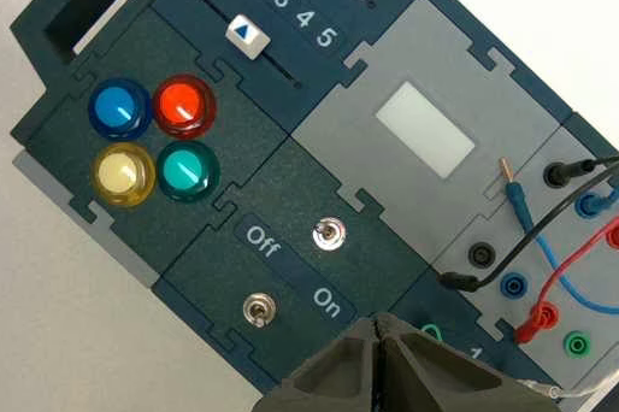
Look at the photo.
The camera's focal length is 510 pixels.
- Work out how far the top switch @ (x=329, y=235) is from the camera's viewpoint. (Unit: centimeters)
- 26.3 cm.
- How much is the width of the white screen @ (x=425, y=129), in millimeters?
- 25 mm.
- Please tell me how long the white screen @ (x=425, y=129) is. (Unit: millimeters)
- 49 mm.
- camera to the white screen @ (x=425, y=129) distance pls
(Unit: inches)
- 10.3 in.
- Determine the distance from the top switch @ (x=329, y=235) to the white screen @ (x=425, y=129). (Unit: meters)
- 0.073 m.
